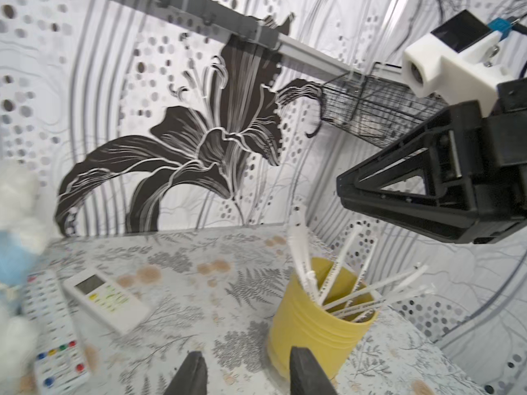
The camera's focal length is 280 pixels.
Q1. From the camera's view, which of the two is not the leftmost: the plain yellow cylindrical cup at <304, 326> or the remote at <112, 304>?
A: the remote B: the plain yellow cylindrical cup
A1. B

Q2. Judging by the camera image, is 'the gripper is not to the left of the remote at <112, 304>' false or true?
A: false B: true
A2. B

